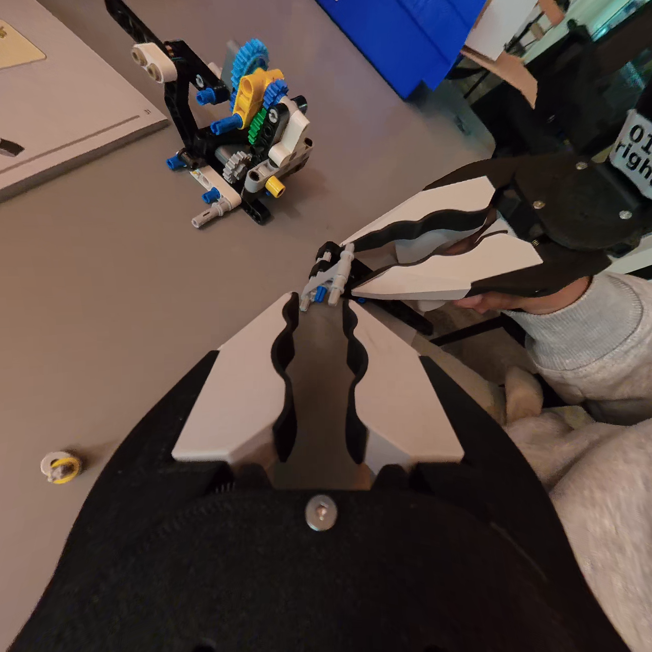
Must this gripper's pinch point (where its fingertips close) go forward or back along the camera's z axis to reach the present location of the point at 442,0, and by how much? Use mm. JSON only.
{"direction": "forward", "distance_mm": 90}

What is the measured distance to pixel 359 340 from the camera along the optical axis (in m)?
0.102

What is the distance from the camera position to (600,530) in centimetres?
13.8

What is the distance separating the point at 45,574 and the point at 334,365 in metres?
0.132

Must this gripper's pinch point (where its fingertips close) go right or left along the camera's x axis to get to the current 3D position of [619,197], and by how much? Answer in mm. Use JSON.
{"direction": "right", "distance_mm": 164}

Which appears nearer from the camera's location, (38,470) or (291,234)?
(38,470)

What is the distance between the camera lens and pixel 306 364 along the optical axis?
15.3 centimetres

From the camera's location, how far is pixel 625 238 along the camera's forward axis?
0.471ft

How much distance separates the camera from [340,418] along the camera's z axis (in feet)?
0.500

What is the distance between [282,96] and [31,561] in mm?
199

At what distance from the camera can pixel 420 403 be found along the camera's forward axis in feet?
0.251

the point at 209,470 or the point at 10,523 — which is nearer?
the point at 209,470

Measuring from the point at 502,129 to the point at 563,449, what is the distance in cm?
204.3

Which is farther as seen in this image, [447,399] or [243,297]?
[243,297]

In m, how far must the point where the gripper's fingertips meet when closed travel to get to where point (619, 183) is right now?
0.179

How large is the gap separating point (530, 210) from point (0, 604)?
0.888ft

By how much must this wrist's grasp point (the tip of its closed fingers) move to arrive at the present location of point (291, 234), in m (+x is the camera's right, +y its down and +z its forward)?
(-0.022, -0.044, 0.024)

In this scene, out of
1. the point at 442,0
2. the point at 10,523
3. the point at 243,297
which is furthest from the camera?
the point at 442,0

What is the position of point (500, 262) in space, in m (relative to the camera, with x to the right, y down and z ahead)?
(0.095, -0.035, 0.149)

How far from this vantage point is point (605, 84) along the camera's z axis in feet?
4.713

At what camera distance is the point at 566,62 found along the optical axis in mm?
1490

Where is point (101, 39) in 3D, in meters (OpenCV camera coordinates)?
(-0.126, -0.160, 0.153)

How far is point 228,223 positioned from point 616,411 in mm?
366

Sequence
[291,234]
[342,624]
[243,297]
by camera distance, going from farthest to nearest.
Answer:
[291,234]
[243,297]
[342,624]

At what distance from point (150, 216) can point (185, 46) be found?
81mm

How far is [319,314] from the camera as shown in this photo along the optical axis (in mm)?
168

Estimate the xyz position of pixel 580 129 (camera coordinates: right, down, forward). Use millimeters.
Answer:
(1413, -1091, 1519)
